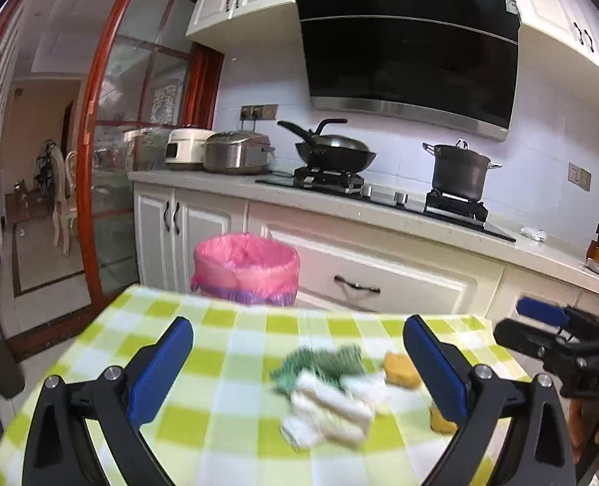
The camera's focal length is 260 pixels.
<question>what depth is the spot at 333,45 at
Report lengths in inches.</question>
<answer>Roughly 32.2in.</answer>
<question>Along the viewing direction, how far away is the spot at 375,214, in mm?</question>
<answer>I'd estimate 569mm.</answer>
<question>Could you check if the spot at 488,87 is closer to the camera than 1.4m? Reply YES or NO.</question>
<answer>YES</answer>
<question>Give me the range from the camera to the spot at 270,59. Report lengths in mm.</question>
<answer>I'd say 1192mm.</answer>
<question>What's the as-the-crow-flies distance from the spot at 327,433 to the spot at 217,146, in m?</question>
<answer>About 1.091m apart.</answer>
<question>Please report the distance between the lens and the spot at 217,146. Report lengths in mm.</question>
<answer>Close to 1023mm.</answer>
